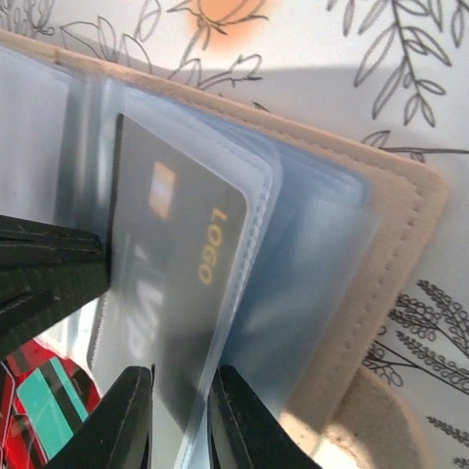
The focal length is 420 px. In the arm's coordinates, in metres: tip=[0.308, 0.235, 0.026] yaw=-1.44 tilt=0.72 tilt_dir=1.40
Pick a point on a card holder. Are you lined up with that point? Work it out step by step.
Card holder: pixel (360, 217)
Spot straight below the gripper: (206, 373)
Error right in the image ≈ 0.031 m
Error up in the image ≈ 0.040 m
Image right, in the arm's axes = (cos(yaw), sin(yaw)) = (cos(-1.44), sin(-1.44)) = (0.130, -0.991)
Image up, in the arm's axes = (-sin(yaw), cos(yaw)) = (0.991, 0.130)
Move = error right × image right + error up × image up = 0.031 × (0.130, -0.991) + 0.040 × (0.991, 0.130) = (0.044, -0.026) m
Goal = tip + move = (0.308, 0.235) + (0.044, -0.026) = (0.352, 0.209) m
Distance to move = √(0.044² + (-0.026)²) = 0.051 m
Lined up (within 0.02 m)? 0.051 ≥ 0.02, so no
